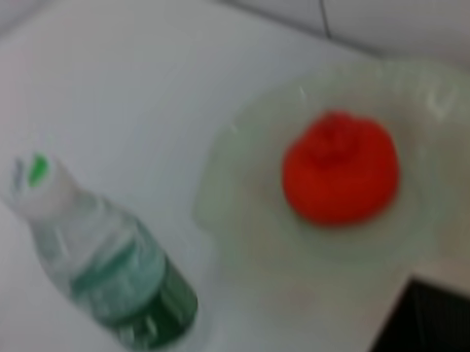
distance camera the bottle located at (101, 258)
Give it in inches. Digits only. 12.3
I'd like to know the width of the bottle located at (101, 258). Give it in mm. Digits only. 60
